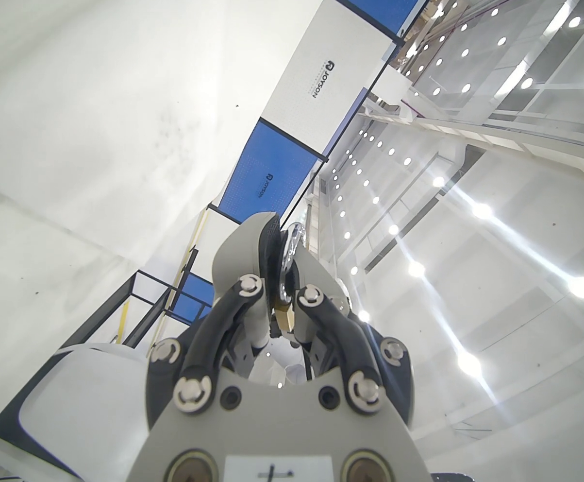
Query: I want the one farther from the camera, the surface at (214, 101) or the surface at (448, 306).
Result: The surface at (448, 306)
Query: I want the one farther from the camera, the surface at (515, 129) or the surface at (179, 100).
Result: The surface at (515, 129)
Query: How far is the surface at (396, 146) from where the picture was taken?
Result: 36.9 feet
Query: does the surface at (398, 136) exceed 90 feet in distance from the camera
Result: No
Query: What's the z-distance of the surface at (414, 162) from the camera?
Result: 34.0 feet
